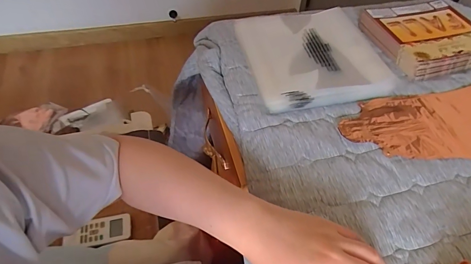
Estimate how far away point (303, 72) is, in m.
0.513
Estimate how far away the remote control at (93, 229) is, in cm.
64.5
